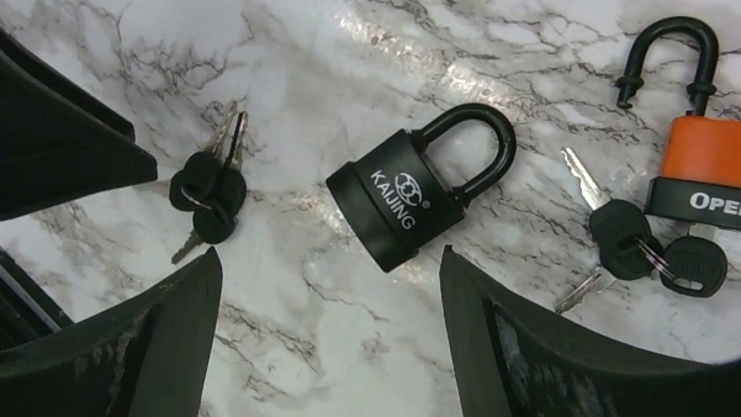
<question>Please state where the key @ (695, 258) is relative to the camera as three numbers (x, y, z) in centimetres, using axes x right, y up, z forward.</question>
<answer>(13.9, -2.2, 19.2)</answer>
<question>What is the position of the black padlock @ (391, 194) relative to the gripper's fingertip point, as x, y, z in centimetres with camera axes x right, y up, z forward?</question>
<answer>(2.6, 2.4, 8.1)</answer>
